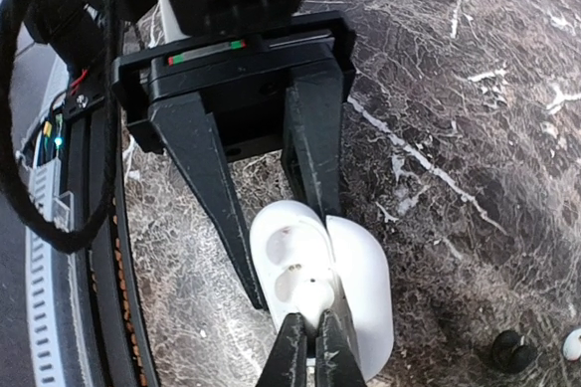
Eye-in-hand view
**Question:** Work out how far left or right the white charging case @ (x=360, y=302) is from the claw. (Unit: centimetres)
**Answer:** 1.4 to the right

